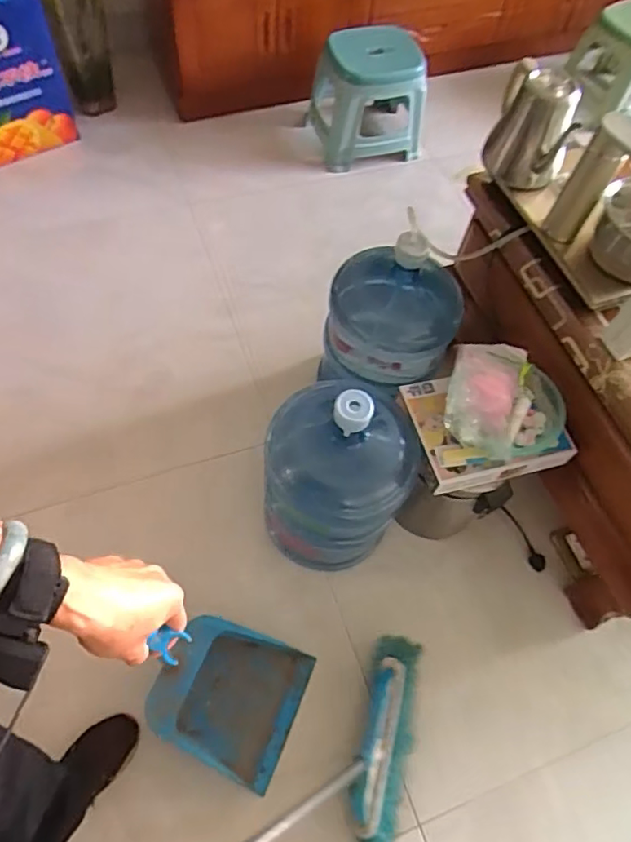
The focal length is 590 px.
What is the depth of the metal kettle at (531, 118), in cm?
97.8
